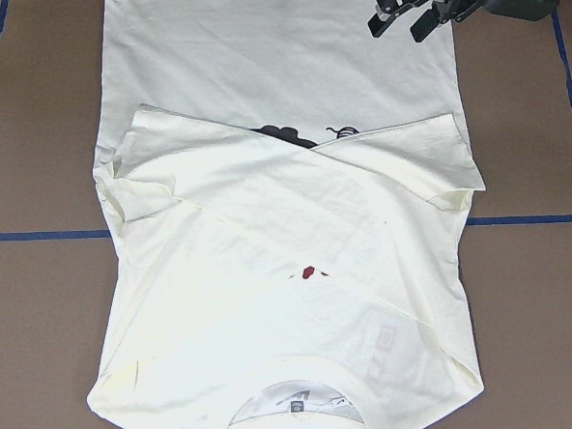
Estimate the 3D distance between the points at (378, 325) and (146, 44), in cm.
49.1
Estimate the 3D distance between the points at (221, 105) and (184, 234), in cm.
18.4
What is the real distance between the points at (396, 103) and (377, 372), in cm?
35.2
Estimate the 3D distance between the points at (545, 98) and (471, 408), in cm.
42.6
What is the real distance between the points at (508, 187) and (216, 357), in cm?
42.3
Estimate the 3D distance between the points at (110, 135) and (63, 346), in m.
0.27
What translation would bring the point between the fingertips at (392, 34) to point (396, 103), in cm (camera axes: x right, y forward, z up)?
1.9, 14.8, -7.2
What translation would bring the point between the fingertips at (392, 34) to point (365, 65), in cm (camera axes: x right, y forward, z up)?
-2.3, 16.7, -1.7
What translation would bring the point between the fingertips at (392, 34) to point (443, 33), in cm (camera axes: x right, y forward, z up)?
9.1, 19.7, 3.3
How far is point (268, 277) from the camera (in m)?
0.81
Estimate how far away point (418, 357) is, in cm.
77.6
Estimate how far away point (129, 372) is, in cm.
74.5
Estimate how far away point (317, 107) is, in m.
0.90
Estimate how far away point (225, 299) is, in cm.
79.0
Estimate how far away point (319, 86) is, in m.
0.92
